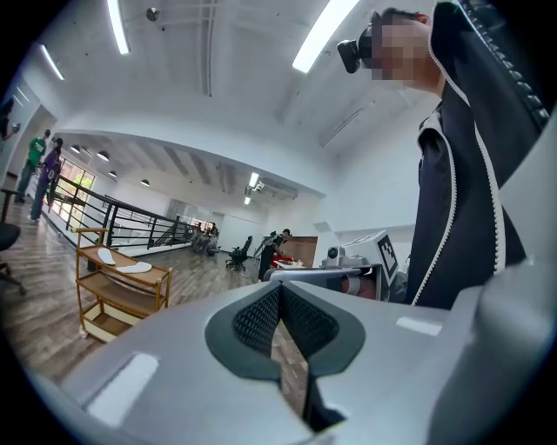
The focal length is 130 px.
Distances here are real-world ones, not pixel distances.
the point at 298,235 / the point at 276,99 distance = 9.7 ft
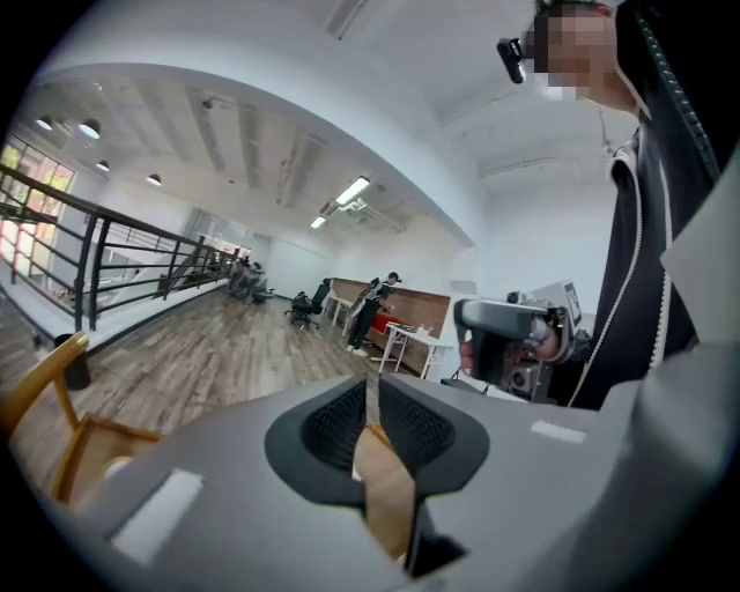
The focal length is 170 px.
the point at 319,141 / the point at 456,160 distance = 6.9 ft
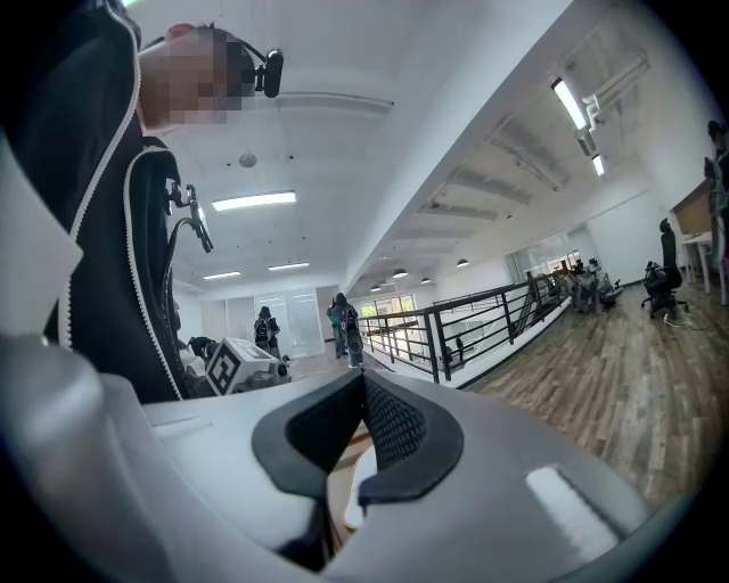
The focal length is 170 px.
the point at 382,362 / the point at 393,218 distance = 8.5 ft
